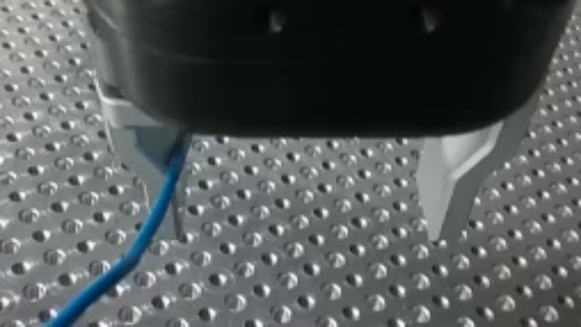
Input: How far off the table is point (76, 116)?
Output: Measured up from the table, point (76, 116) is at 0.0 in.
